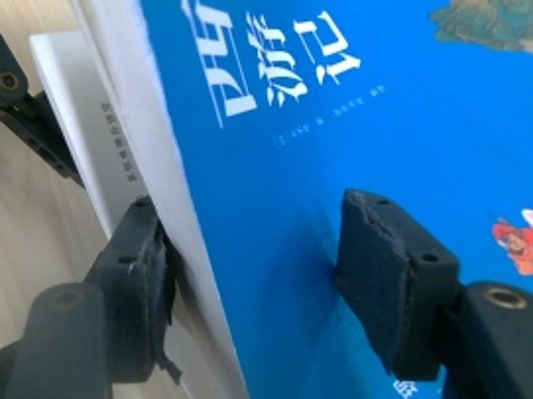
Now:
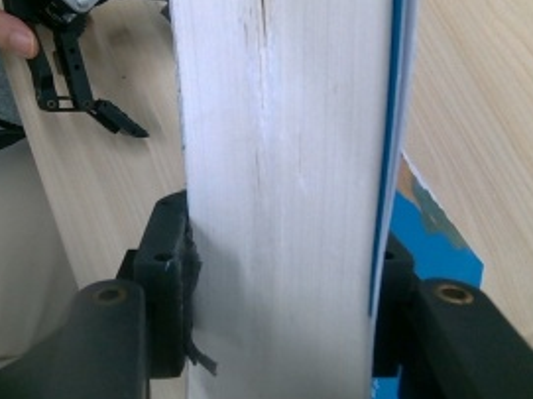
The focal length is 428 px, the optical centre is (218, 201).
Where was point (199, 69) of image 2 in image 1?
moved
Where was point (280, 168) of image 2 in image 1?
moved
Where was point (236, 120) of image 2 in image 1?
moved
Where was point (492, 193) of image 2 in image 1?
out of view
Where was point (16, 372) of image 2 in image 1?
on the gripper
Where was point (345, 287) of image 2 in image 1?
moved
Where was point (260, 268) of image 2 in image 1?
moved
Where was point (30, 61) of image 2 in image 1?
moved
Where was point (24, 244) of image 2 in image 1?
out of view
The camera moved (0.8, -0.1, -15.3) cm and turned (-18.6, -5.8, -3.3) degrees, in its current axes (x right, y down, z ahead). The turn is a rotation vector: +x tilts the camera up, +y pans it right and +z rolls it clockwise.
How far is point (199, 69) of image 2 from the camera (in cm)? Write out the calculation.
In image 1: it moved, so can't triangulate
Depth ≈ 8.0 cm
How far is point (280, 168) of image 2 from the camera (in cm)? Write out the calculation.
In image 1: it moved, so can't triangulate
Depth ≈ 7.7 cm
